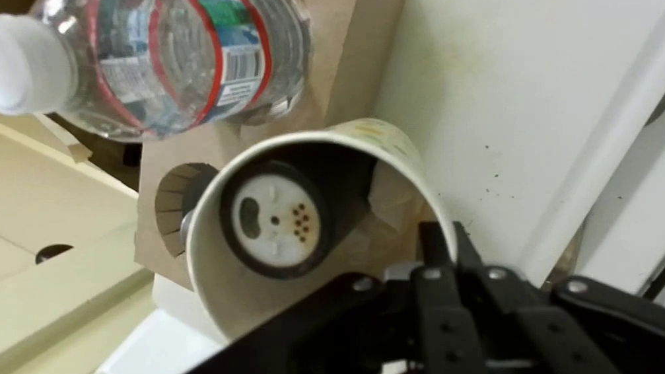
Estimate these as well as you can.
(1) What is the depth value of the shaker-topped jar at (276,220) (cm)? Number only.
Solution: 16.1
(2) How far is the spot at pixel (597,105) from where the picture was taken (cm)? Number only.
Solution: 26.6
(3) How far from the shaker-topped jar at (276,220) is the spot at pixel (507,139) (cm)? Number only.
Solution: 18.2
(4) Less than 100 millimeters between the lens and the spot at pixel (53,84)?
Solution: no
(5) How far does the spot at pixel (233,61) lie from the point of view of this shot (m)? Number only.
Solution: 0.194
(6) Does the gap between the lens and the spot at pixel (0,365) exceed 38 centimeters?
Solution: yes
